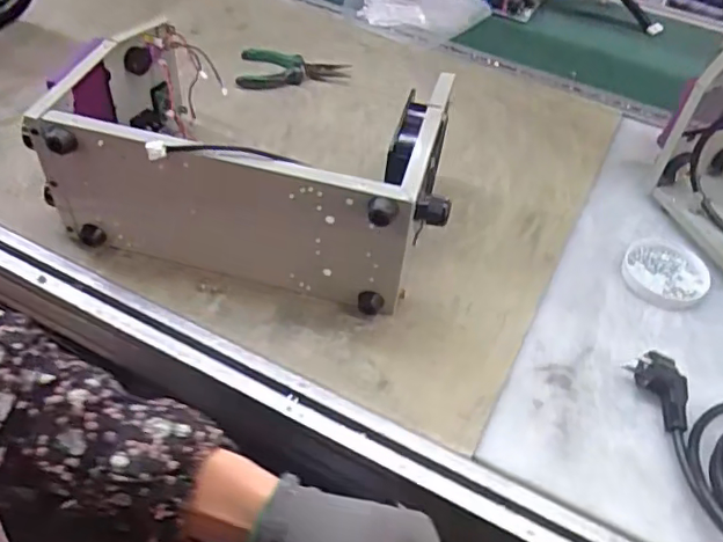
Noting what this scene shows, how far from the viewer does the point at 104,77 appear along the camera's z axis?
657 mm

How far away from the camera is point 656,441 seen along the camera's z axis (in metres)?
0.561

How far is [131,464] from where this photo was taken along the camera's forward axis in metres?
0.366

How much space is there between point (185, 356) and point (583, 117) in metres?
0.655

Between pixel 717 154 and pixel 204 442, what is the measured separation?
2.342ft

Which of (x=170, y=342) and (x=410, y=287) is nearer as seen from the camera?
(x=170, y=342)

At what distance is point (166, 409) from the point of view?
0.395 m

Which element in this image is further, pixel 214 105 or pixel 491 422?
pixel 214 105

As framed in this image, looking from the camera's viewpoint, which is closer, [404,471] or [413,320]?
[404,471]

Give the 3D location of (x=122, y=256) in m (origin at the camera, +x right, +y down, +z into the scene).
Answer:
(-0.244, -0.015, 0.657)

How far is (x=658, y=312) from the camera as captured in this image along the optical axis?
0.667m

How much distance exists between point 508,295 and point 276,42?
22.87 inches

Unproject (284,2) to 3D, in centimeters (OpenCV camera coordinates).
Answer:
(-12.8, -44.4, 106.7)

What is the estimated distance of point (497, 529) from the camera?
508 millimetres

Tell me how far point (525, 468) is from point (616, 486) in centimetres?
7.5

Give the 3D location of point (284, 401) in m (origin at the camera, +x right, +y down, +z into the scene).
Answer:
(-0.067, 0.114, 0.563)

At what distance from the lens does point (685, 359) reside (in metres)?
0.619

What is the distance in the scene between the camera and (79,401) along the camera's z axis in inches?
15.57

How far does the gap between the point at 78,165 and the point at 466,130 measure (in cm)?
47.3

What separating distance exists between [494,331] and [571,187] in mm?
266

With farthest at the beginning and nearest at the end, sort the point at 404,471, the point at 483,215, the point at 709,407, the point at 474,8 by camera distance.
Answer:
1. the point at 474,8
2. the point at 483,215
3. the point at 709,407
4. the point at 404,471

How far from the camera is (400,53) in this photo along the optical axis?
0.974 m

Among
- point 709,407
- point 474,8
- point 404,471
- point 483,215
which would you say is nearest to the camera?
point 404,471
